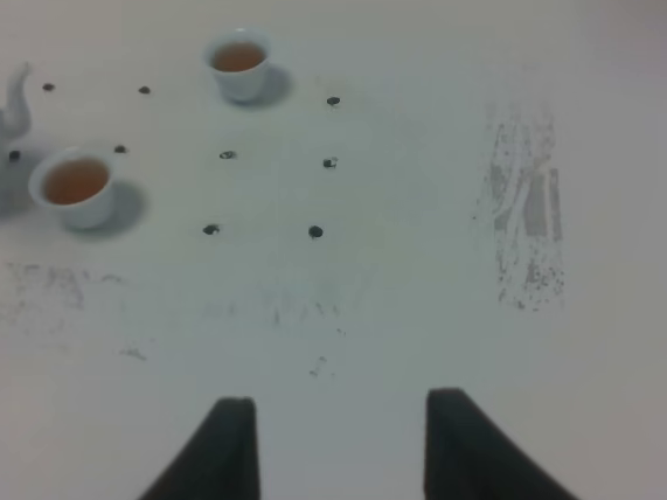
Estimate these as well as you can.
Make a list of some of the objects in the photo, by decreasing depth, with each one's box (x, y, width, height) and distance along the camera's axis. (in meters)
white tea cup: [204, 28, 66, 75]; 0.548 m
white tea cup: [28, 145, 86, 84]; 0.471 m

